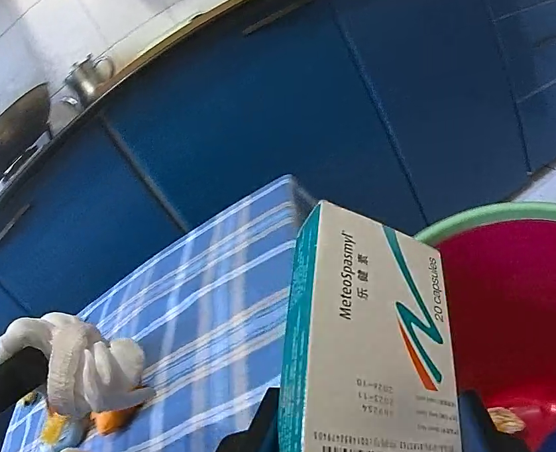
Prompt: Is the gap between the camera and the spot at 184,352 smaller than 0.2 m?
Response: no

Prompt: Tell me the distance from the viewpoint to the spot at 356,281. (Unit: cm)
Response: 10.9 cm, roughly.

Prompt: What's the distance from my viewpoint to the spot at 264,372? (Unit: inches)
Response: Looks like 10.4 in.

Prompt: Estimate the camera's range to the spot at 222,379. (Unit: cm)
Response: The camera is 28.3 cm from the spot at 222,379.

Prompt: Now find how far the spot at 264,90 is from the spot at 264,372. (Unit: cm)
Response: ~60.1 cm

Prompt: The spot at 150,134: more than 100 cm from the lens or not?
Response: no

